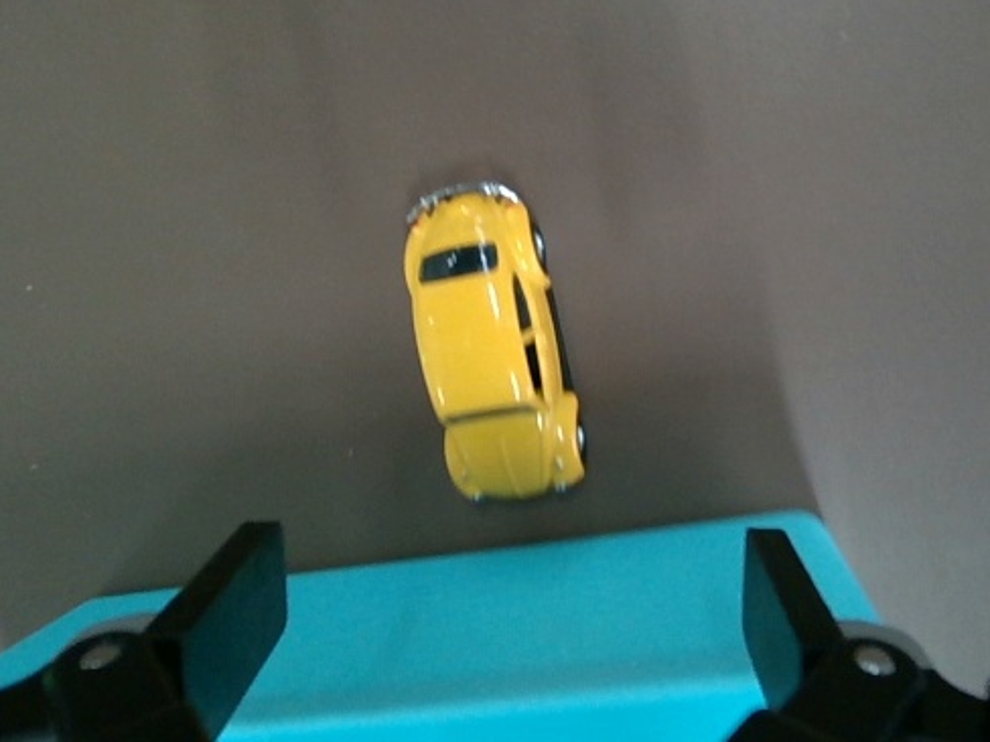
**Question:** how far is the car away from the gripper tips
Tell me briefly.
**Answer:** Roughly 8.9 cm.

